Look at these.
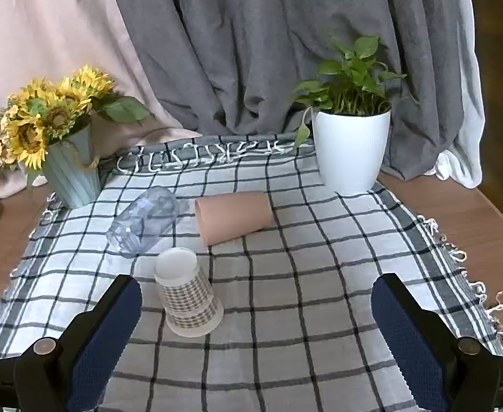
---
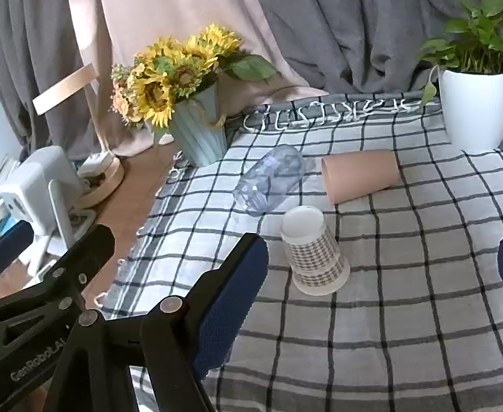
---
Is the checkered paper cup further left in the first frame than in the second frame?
Yes.
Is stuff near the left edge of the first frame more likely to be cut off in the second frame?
No.
